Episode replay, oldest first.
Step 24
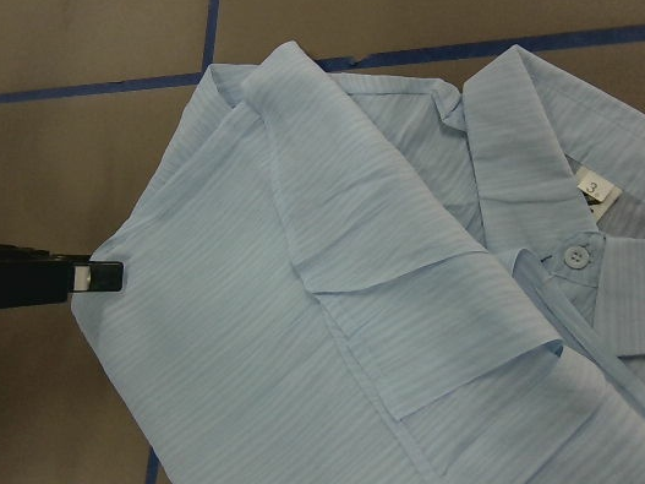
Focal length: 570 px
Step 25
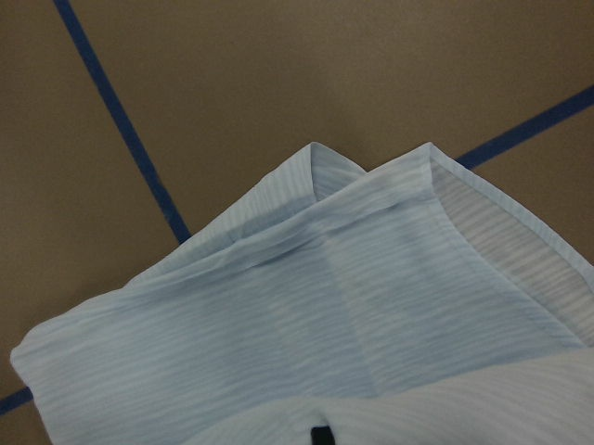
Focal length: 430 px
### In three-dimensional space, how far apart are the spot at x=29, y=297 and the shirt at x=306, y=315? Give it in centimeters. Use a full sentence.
Between the spot at x=29, y=297 and the shirt at x=306, y=315, the distance is 19.3 cm.

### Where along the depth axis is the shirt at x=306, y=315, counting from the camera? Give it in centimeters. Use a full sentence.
The shirt at x=306, y=315 appears at a camera distance of 25.8 cm.

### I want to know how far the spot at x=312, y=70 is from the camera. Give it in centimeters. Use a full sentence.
The distance between the camera and the spot at x=312, y=70 comes out to 26.4 cm.

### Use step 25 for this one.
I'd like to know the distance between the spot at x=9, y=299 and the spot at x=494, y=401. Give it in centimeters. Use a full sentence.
The spot at x=494, y=401 lies at a distance from the spot at x=9, y=299 of about 30.6 cm.

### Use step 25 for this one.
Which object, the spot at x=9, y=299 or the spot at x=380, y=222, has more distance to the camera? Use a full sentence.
Between the spot at x=9, y=299 and the spot at x=380, y=222, the greater distance from the camera belongs to the spot at x=9, y=299.

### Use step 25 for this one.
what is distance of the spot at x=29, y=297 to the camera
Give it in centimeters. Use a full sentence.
The camera is separated from the spot at x=29, y=297 by 29.4 cm.

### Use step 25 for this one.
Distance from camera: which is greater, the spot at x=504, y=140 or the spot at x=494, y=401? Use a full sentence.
Given the spot at x=504, y=140 and the spot at x=494, y=401, the farther one from the lens is the spot at x=504, y=140.

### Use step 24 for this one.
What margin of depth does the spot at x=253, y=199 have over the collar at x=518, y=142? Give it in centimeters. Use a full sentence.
Subtracting the depth of the collar at x=518, y=142 from that of the spot at x=253, y=199 gives 6.8 cm.

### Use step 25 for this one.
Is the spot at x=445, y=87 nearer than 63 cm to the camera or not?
yes

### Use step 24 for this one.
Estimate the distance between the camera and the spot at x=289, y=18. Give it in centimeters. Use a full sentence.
The z-distance from the camera to the spot at x=289, y=18 is 41.1 cm.

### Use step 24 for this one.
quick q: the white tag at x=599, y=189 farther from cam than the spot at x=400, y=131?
no

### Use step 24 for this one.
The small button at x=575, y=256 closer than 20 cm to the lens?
no

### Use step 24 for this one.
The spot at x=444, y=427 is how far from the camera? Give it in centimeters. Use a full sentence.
The spot at x=444, y=427 is at a depth of 32.6 cm.

